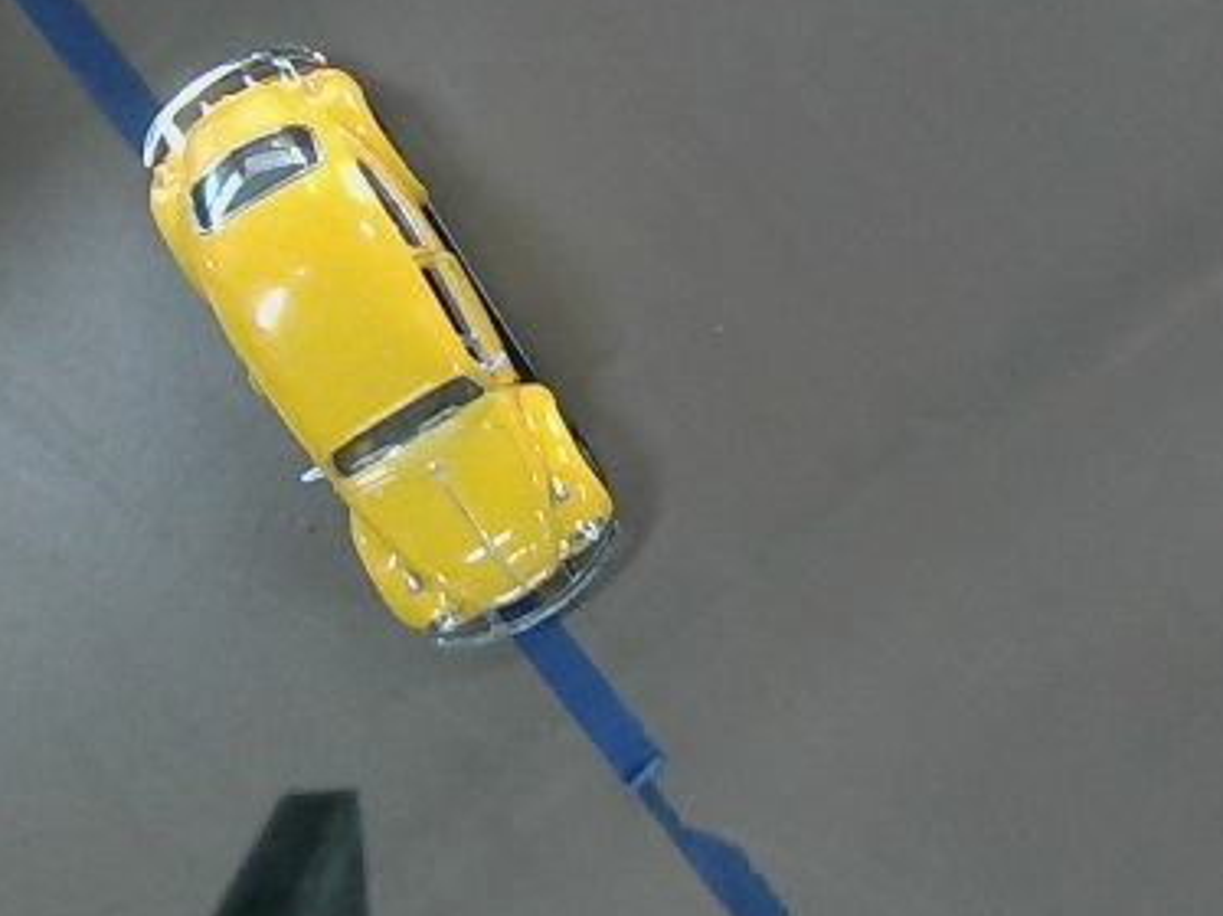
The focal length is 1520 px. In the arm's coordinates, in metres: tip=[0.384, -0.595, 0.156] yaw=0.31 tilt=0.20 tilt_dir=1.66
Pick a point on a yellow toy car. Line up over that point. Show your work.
Yellow toy car: pixel (292, 214)
Spot straight below the gripper: (730, 613)
Offset right in the picture ~ -0.081 m
Offset up in the picture ~ 0.079 m
Picture right, in the arm's axes = (cos(yaw), sin(yaw)) = (cos(0.31), sin(0.31)) = (0.952, 0.305)
Picture up, in the arm's axes = (-sin(yaw), cos(yaw)) = (-0.305, 0.952)
Move = offset right * picture right + offset up * picture up = -0.081 * (0.952, 0.305) + 0.079 * (-0.305, 0.952) = (-0.101, 0.051) m
Goal = tip + move = (0.384, -0.595) + (-0.101, 0.051) = (0.283, -0.544) m
Distance to move = sqrt((-0.101)**2 + 0.051**2) = 0.113 m
Lined up before the move (within 0.02 m)? 0.113 >= 0.02, so no
